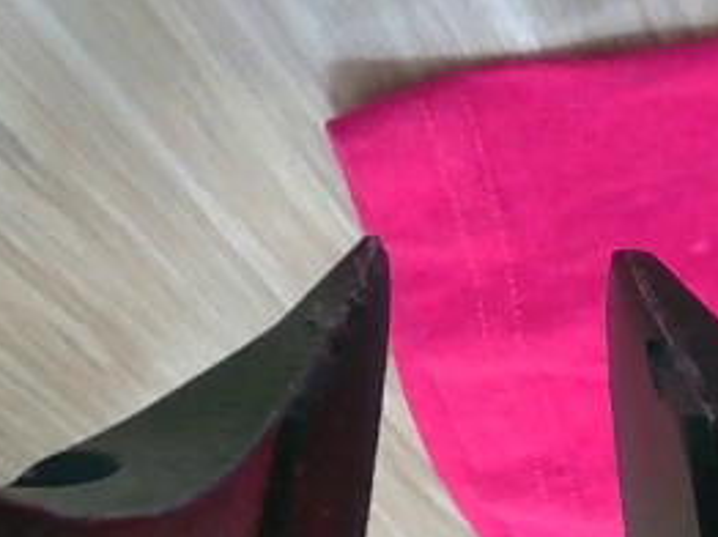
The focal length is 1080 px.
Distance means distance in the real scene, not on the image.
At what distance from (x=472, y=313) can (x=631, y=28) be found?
73mm

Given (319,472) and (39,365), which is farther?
(39,365)

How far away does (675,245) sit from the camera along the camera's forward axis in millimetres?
198

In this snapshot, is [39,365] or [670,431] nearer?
[670,431]

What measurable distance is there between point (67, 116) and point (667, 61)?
0.097 metres

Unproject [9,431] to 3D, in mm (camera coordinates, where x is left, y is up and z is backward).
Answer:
(75, -34, -254)

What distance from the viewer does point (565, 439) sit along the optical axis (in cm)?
24.8

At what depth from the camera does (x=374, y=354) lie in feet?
0.414

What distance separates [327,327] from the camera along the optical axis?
0.113 meters

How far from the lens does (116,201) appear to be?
0.195 meters

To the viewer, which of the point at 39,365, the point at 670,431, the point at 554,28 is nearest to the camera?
the point at 670,431

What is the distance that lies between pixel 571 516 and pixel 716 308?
3.36 inches

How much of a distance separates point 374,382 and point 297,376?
2.9 cm

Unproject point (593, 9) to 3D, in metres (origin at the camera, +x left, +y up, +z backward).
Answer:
(-0.036, 0.039, -0.158)

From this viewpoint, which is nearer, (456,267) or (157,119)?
(157,119)

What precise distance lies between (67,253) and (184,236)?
0.072 feet

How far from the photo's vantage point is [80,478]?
0.249 ft

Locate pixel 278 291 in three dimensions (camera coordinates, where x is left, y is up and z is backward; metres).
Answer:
(0.015, -0.004, -0.214)

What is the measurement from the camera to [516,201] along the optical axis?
0.190m

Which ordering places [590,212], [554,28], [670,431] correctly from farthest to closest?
[590,212], [554,28], [670,431]

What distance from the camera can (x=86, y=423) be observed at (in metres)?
0.251

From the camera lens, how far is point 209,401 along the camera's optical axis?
0.094 metres
